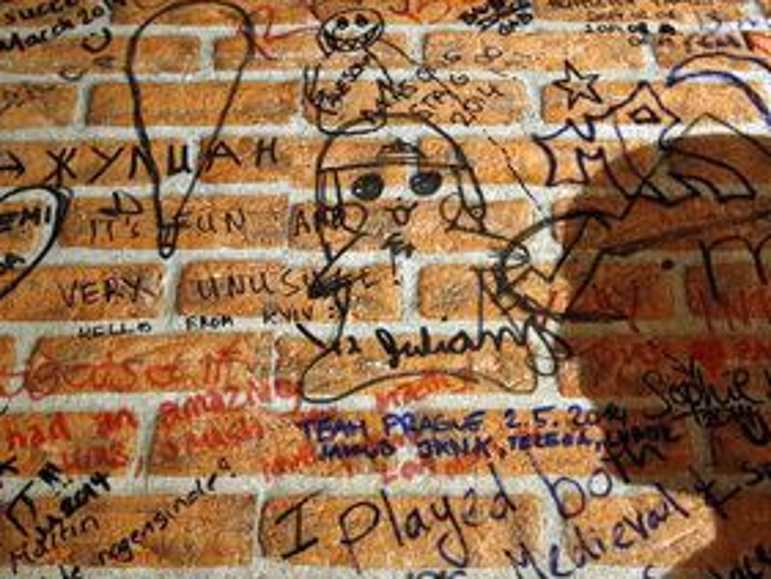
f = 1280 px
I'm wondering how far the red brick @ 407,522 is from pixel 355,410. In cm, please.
10.3 centimeters
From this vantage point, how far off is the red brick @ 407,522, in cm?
101.2 centimeters
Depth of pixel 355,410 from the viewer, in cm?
104.6 centimeters
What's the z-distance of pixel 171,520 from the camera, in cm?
101.4 centimeters
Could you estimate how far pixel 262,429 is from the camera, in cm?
104.0 centimeters
